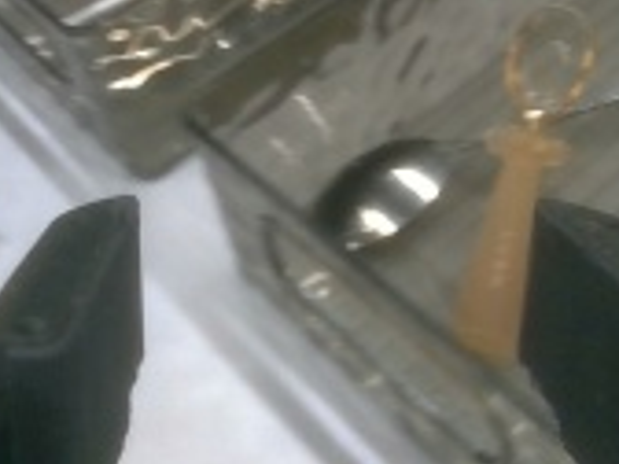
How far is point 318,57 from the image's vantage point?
24.4cm

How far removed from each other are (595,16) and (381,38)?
114 mm

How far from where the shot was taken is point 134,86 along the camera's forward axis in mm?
270

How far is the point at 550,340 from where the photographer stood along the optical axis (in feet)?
0.314

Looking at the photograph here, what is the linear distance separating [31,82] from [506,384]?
0.265m

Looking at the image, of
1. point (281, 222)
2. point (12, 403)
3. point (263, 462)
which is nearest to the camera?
point (12, 403)

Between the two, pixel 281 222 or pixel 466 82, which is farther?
pixel 466 82

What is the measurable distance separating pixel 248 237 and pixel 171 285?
50 mm

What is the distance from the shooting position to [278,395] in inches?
9.70

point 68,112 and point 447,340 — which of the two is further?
point 68,112

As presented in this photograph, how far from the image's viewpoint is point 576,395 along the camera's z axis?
90 millimetres

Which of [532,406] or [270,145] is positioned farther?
[270,145]

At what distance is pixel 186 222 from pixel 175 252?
0.044ft

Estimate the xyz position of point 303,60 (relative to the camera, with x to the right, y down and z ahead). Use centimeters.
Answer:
(-0.2, -5.2, 24.1)

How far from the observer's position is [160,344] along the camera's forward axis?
0.261m

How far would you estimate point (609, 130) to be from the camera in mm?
290

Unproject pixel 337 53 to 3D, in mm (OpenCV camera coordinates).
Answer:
(8, -56, 249)

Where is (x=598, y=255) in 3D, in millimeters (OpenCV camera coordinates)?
(30, 2, 86)

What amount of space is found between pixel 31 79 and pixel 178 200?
0.348 feet

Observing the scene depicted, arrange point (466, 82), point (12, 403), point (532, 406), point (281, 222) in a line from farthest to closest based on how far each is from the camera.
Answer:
point (466, 82) → point (281, 222) → point (532, 406) → point (12, 403)

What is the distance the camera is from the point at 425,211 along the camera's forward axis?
10.90 inches

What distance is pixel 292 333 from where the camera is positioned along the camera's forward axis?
0.848ft

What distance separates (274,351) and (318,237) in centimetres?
7.9
